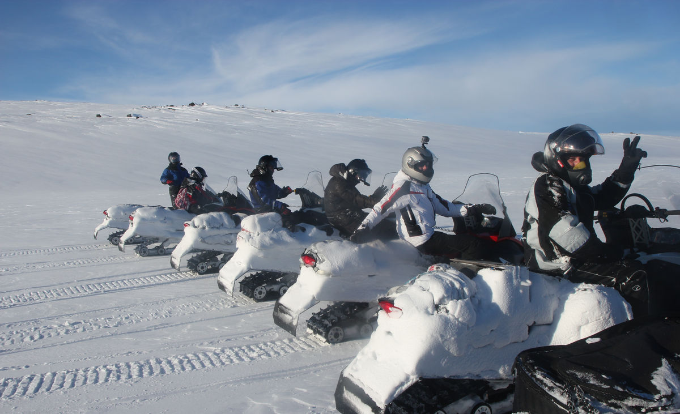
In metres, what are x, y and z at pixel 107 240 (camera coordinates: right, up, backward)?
(-4.54, -0.67, -9.51)

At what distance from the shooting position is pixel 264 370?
3572 millimetres

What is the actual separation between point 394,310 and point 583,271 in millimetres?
1354

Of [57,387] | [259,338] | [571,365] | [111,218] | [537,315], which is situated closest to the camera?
[571,365]

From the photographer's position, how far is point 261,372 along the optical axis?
354cm

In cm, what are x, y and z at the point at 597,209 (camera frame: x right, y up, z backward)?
(206, -2, -389)

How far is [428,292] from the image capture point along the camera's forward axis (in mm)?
2646

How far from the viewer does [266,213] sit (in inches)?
232

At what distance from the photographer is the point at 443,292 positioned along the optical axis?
2611 mm

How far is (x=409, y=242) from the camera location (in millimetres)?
4418

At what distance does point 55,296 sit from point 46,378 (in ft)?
8.02

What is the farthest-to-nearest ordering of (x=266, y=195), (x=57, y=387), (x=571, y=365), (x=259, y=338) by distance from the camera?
(x=266, y=195) > (x=259, y=338) > (x=57, y=387) > (x=571, y=365)

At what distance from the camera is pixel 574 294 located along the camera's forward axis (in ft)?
9.27

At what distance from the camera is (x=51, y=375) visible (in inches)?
138

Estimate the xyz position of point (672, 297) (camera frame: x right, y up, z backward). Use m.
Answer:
(1.95, -0.53, -2.85)

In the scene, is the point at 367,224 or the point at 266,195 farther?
the point at 266,195

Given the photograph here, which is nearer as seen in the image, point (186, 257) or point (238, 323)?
point (238, 323)

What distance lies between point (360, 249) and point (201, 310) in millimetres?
1950

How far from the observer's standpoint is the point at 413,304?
2.62 meters

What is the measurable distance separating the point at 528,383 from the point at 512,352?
65cm

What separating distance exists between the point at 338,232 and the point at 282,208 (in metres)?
0.91

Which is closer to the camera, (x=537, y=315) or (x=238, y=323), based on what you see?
(x=537, y=315)

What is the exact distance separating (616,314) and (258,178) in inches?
216
